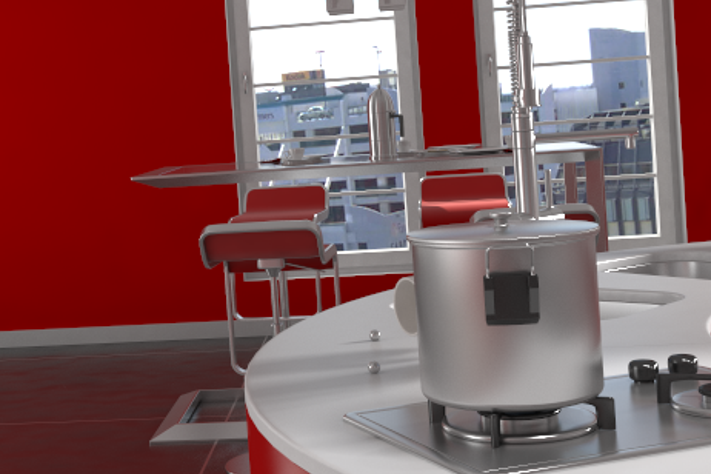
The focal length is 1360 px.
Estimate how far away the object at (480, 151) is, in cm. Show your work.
Edges: (455, 150), (512, 150)
Physical size ≈ 20.6 cm
Size in pixels = 512 - 455 = 57 px
Distance = focal length × physical size / size in pixels = 1360 × 20.6 / 57 = 491.5 cm
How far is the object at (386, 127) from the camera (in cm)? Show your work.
Edges: (381, 84), (387, 159)
Physical size ≈ 29.6 cm
Size in pixels = √((387 - 381)² + (159 - 84)²) = 75 px
Distance = focal length × physical size / size in pixels = 1360 × 29.6 / 75 = 536.7 cm
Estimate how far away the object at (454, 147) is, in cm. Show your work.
Edges: (427, 149), (480, 146)
Physical size ≈ 21.4 cm
Size in pixels = √((480 - 427)² + (149 - 146)²) = 53 px
Distance = focal length × physical size / size in pixels = 1360 × 21.4 / 53 = 549.1 cm
